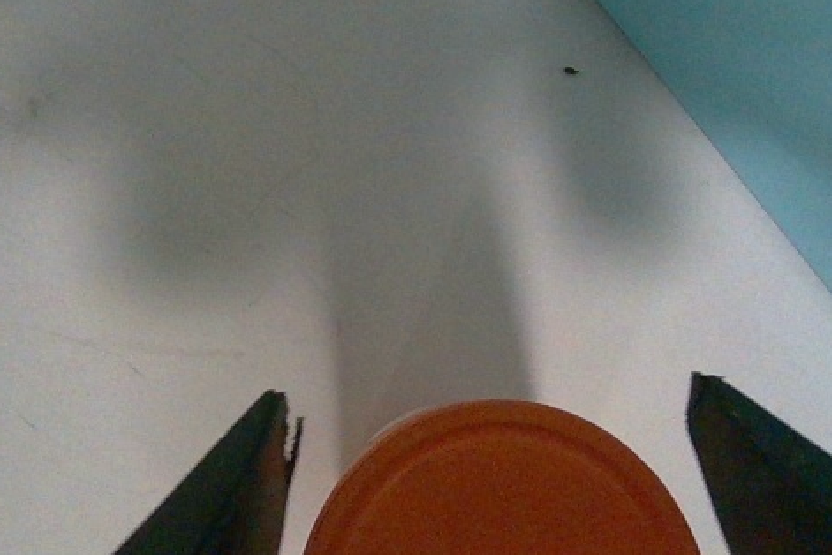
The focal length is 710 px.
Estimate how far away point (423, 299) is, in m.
0.161
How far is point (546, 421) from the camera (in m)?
0.079
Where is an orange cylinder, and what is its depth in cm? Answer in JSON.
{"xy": [506, 541], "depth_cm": 7.6}
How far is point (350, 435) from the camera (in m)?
0.153
